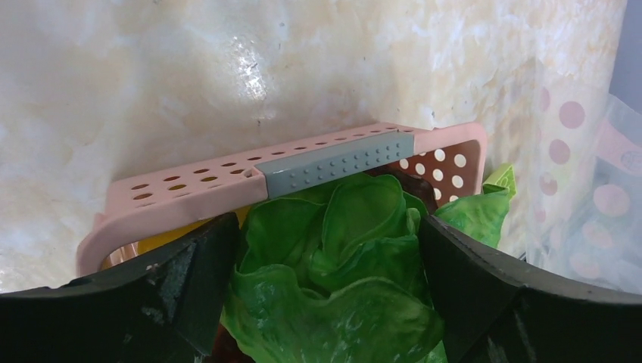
**Question:** Of the spot at x=571, y=51 and the spot at x=506, y=59, which has the smaller depth? Format: JSON
**Answer:** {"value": "spot at x=506, y=59"}

**Question:** Of the spot at x=159, y=177 and the spot at x=529, y=58, which has the smaller depth? Format: JSON
**Answer:** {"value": "spot at x=159, y=177"}

**Question:** Of the spot at x=51, y=206 and the spot at x=378, y=97, which has the smaller depth? Format: JSON
**Answer:** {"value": "spot at x=51, y=206"}

**Question:** Give me the depth of the spot at x=303, y=52. Give it in inches. Round it. Format: JSON
**Answer:** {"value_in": 8}

**Question:** what's the real distance the spot at x=159, y=177 to the spot at x=303, y=52
Give it in inches. Round it. Format: JSON
**Answer:** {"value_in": 4}

